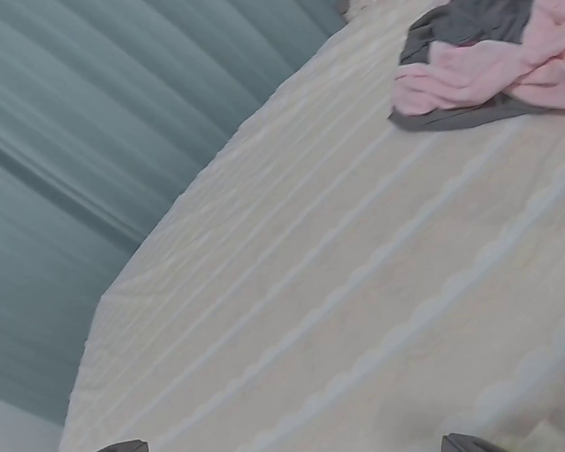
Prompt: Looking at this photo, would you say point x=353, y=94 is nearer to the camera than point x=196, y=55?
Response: Yes

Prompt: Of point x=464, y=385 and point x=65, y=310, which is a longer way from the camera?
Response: Point x=65, y=310

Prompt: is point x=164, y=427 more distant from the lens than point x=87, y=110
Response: No

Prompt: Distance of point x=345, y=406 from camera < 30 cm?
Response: Yes

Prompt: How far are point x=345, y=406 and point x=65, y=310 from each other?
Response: 171.7 cm

